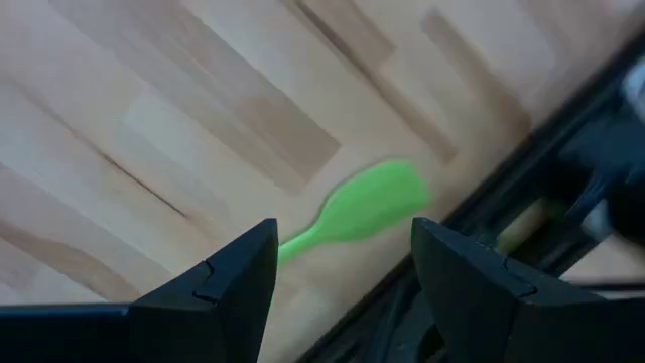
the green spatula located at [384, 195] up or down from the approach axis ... down
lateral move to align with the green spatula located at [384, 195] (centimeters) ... right 2.7
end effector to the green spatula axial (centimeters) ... 8.6
